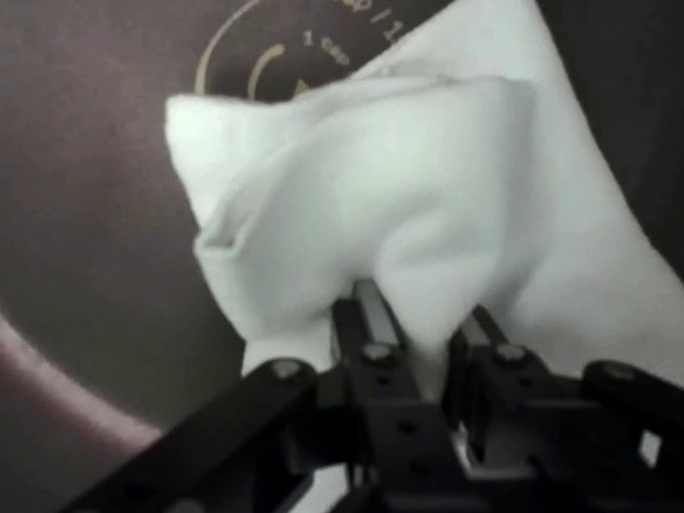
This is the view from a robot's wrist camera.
Query: How far is the pan @ [55, 167] from me, looking through this camera?
Result: 173mm
Query: how far away is the spot at [57, 250] from the camera in this shot
Result: 178mm
Query: From this vantage point, how far off is the spot at [140, 175]?
Result: 174mm
Query: Report the point-to-point distance between the spot at [140, 175] and the pan @ [55, 167].
Result: 24mm
Query: How far into the scene is the spot at [4, 274], counting from the camera?
Result: 180mm
Query: Work out how far the spot at [568, 461] is from the camera's viewpoint.
Result: 94mm
